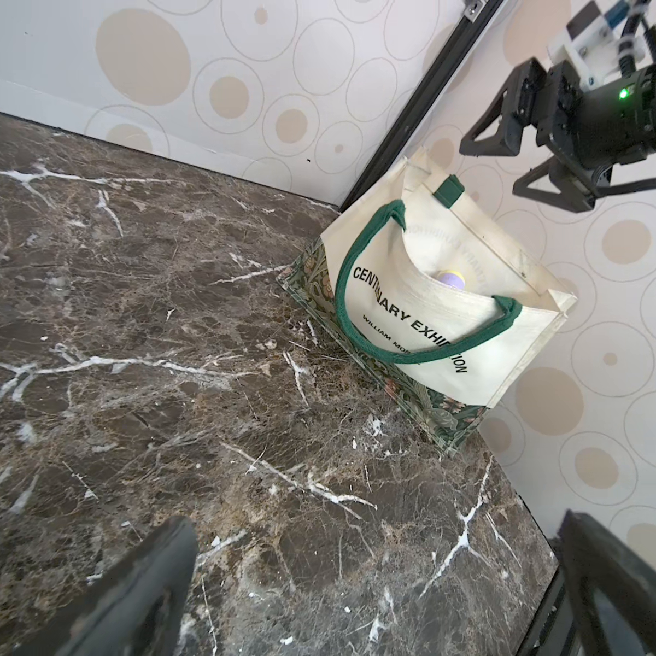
Operator: How far left/right must the TCP travel to sit in line with the floral-patterned cloth at pixel x=447, y=420?
[1] right 0.097 metres
[2] left 0.097 metres
Robot: [1]
Operator: How far left/right must the TCP travel to sit in line with the green handle at pixel x=393, y=210 in metres?
Robot: Right 0.017 metres
Operator: Estimate the vertical offset, in the end effector's frame, from the end-effector axis to the green handle at pixel x=393, y=210.
[1] down 0.023 metres
[2] up 0.023 metres
Robot: [2]
